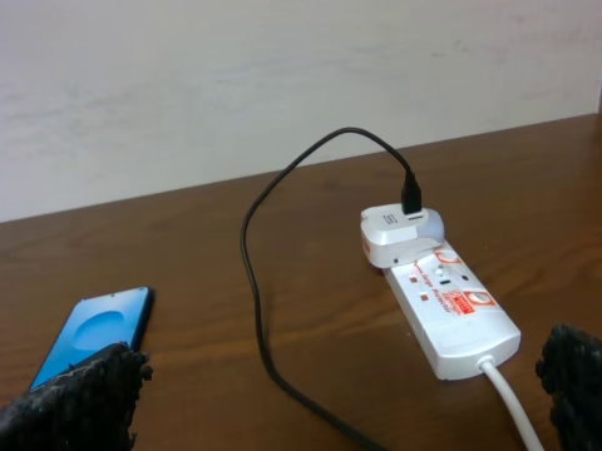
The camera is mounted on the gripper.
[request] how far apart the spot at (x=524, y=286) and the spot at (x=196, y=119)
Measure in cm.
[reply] The direct distance between the spot at (x=524, y=286) and the spot at (x=196, y=119) works out to 45.3 centimeters.
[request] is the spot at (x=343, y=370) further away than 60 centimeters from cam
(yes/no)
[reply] No.
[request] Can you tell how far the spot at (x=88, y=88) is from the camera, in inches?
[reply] From the lens, the spot at (x=88, y=88) is about 21.0 inches away.
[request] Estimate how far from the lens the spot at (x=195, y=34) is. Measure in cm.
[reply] Looking through the camera, the spot at (x=195, y=34) is about 51.9 centimeters away.
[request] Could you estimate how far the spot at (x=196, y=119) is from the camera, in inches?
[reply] Along the camera's viewing axis, the spot at (x=196, y=119) is 22.4 inches out.
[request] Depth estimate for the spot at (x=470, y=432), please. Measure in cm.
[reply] Along the camera's viewing axis, the spot at (x=470, y=432) is 23.4 centimeters out.
